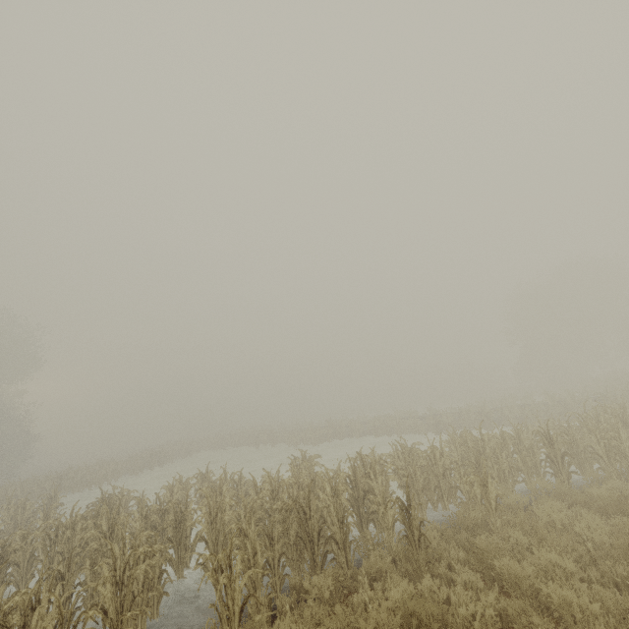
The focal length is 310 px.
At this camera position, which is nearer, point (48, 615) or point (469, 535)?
point (48, 615)

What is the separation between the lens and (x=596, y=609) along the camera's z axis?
3.89 m

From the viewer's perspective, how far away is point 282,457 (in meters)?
26.4

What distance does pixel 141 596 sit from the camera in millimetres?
5191

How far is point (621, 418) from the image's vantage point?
1095 cm

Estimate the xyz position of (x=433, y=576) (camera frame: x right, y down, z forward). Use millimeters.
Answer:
(2188, 4798, 5762)

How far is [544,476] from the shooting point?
32.1 ft

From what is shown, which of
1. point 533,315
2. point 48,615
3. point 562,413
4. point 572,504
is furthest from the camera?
point 533,315

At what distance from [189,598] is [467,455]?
8.78m

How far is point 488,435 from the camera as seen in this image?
10805 millimetres

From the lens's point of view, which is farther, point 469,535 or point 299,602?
point 469,535

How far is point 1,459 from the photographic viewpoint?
102ft

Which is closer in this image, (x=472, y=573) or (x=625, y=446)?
(x=472, y=573)

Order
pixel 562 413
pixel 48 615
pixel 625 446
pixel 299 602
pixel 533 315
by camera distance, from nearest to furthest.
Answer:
pixel 48 615
pixel 299 602
pixel 625 446
pixel 562 413
pixel 533 315

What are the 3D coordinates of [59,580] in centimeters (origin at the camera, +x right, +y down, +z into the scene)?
(-604, 629, 745)

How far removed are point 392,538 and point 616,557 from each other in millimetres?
3718

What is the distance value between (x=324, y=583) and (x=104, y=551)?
5.34 metres

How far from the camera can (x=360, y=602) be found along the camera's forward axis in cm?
532
